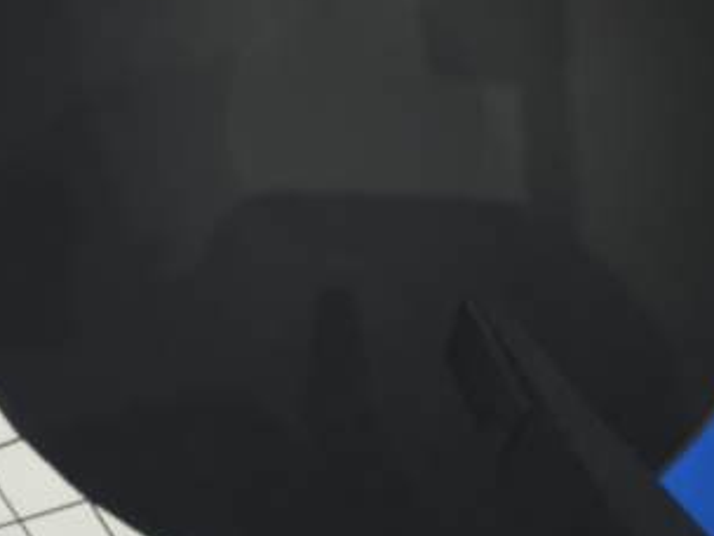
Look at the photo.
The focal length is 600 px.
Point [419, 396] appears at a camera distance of 16.5 cm.
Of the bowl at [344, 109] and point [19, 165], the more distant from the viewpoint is the bowl at [344, 109].
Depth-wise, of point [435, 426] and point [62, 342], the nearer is point [62, 342].
